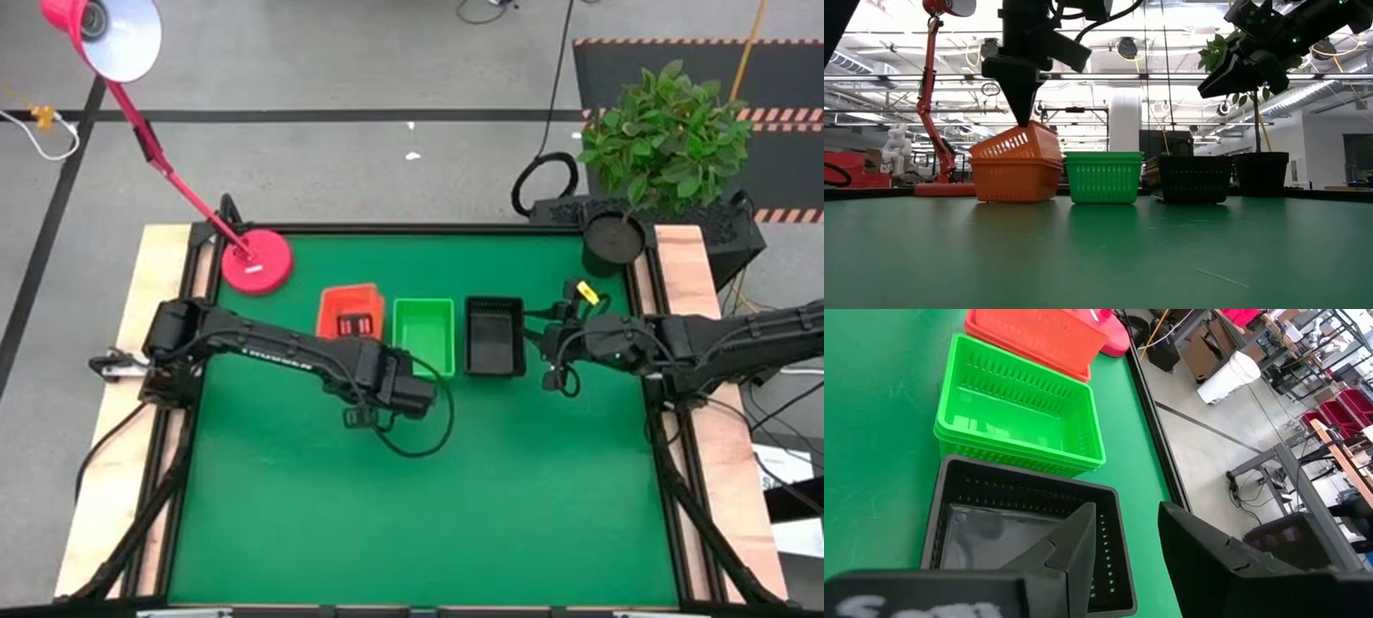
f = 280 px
please estimate depth for point (1268, 503)
(in feet) Number only.
9
what depth is point (1235, 384) at
(in feet) Number only.
10
The black baskets located at (1008, 541) closer than point (1233, 521)?
Yes
When you look at this photo, can you tell me which of the two, point (1185, 345) or point (1180, 542), is positioned farther away from the camera that took it?
point (1185, 345)
Compute the norm of the vector from point (1222, 409) to the black baskets located at (1008, 541). (in feet) Number only.
12
depth of point (1222, 409)
(in feet) Number only.
11
